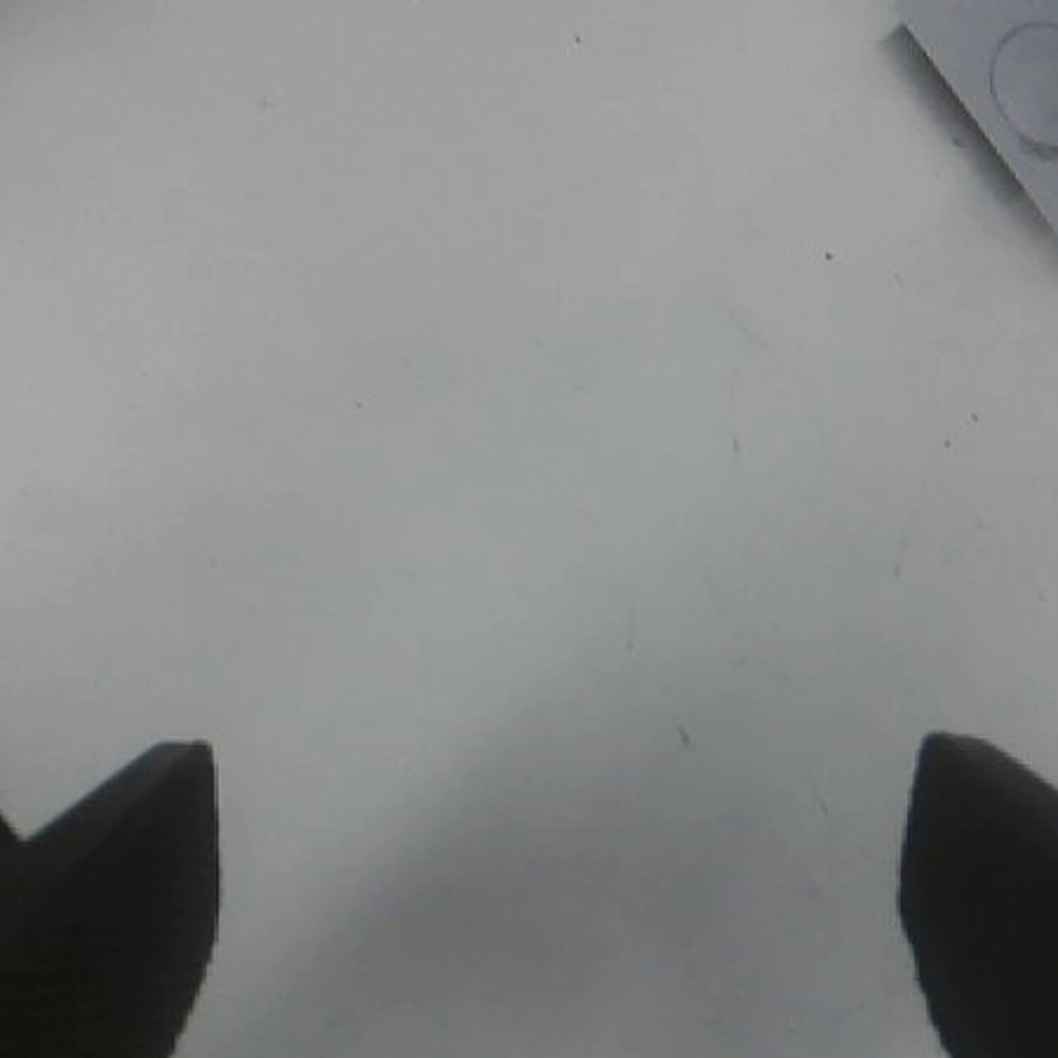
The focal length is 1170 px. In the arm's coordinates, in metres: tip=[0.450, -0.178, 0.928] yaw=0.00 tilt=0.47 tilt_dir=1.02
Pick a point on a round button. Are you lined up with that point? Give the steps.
Round button: pixel (1052, 92)
Where the gripper would land: (356, 664)
Gap right in the picture ≈ 0.175 m
Gap up in the picture ≈ 0.150 m
Picture right, in the arm's axes = (cos(yaw), sin(yaw)) = (cos(0.00), sin(0.00)) = (1.000, 0.000)
Picture up, in the arm's axes = (-sin(yaw), cos(yaw)) = (0.000, 1.000)
Move = gap right × picture right + gap up × picture up = 0.175 × (1.000, 0.000) + 0.150 × (0.000, 1.000) = (0.175, 0.150) m
New position = tip + move = (0.450, -0.178) + (0.175, 0.150) = (0.625, -0.028) m
Distance to move = √(0.175² + 0.150²) = 0.230 m
Lined up (within 0.02 m)? 0.230 ≥ 0.02, so no
